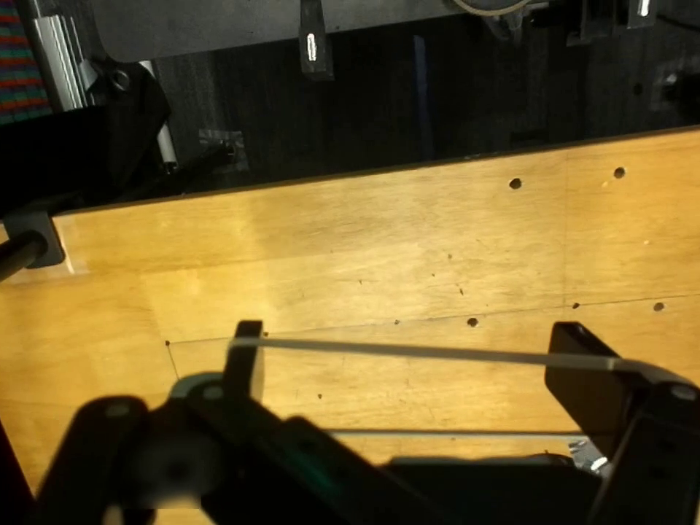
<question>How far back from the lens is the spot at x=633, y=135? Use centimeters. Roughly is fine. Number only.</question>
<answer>45</answer>
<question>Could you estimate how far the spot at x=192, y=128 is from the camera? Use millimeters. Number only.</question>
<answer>1346</answer>
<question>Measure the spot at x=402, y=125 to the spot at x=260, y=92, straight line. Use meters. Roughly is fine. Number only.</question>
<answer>0.36</answer>
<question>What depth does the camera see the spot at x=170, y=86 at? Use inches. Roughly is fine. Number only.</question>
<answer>52</answer>
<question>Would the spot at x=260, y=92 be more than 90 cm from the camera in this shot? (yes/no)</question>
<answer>Yes</answer>
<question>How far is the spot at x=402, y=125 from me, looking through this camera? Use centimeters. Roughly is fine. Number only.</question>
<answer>132</answer>
